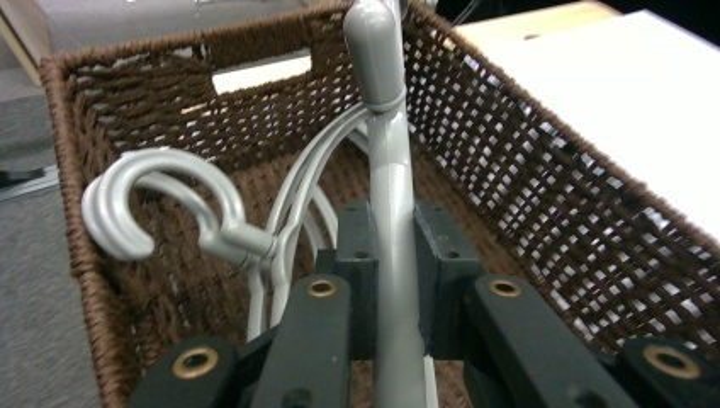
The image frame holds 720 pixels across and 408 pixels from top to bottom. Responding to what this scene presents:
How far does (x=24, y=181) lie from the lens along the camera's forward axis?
1.076 metres

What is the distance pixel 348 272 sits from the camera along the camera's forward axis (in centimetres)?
7.8

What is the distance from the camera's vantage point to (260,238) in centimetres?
18.4

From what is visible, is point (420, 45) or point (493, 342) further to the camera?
point (420, 45)

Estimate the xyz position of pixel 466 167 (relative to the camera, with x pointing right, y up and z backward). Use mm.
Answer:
(93, 31, -316)

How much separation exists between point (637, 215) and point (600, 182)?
0.083 feet

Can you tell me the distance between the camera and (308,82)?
1.013 ft

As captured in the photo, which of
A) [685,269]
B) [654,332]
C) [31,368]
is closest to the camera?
[685,269]

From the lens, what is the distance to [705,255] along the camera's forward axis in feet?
0.588

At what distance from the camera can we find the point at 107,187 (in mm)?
151

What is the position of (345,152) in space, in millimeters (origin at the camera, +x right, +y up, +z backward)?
(-12, 48, -344)

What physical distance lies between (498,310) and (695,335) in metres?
0.208

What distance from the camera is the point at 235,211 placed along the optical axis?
0.176 m

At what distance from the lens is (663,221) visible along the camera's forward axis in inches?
7.49

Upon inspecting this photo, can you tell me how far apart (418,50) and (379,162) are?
0.221 metres

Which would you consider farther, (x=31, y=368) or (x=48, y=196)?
(x=48, y=196)
